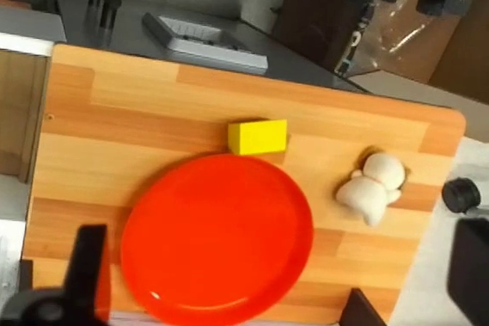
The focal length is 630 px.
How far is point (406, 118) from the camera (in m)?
0.586
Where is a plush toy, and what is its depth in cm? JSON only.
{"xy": [369, 191], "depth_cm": 59.2}
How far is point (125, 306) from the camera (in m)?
0.619
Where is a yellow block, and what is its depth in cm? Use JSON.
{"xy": [258, 138], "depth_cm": 54.7}
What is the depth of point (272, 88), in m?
0.551
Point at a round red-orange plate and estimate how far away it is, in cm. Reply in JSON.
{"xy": [216, 245], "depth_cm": 60.1}
